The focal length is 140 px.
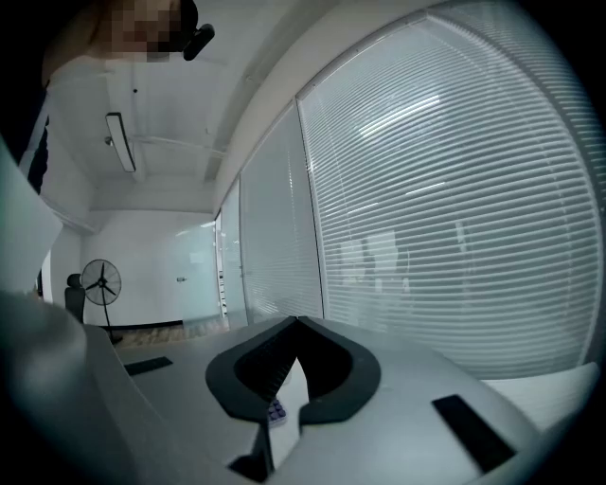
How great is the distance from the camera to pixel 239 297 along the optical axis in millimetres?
1479

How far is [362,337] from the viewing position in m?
0.498

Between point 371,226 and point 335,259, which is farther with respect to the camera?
point 335,259

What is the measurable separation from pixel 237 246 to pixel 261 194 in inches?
28.05

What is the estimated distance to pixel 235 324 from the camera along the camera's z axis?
5.510 ft

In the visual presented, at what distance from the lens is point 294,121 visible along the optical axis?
793mm

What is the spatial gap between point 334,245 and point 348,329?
14.46 inches

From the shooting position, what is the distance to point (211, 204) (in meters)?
2.738

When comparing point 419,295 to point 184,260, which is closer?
point 419,295

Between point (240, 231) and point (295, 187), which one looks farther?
point (240, 231)

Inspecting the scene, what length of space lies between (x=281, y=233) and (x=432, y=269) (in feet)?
2.518

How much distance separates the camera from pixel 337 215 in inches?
23.39

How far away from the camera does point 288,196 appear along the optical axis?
83.4 cm

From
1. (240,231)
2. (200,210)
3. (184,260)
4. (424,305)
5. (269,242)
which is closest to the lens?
(424,305)

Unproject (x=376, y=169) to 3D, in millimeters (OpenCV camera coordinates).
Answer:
(267, -272, 458)

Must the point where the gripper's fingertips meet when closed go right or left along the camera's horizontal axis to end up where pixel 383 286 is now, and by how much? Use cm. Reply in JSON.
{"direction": "right", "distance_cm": 28.7}

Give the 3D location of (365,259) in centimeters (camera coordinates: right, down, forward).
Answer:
(22.9, 5.9, 50.7)

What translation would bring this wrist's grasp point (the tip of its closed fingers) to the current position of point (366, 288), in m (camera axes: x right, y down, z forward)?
(0.246, 0.118, 0.394)

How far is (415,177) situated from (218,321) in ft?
10.656

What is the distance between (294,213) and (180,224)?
276.0 cm

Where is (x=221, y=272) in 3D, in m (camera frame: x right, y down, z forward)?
(-1.610, 0.569, 2.539)

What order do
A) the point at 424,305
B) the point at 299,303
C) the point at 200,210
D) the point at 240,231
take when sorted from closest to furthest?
the point at 424,305, the point at 299,303, the point at 240,231, the point at 200,210

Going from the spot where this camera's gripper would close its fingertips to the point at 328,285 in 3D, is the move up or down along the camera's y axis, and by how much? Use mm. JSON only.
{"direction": "down", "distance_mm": 140}

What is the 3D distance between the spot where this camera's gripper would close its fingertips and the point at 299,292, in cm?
69.4

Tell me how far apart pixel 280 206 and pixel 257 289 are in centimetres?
71.7

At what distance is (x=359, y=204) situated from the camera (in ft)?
1.709

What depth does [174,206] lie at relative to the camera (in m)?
2.226
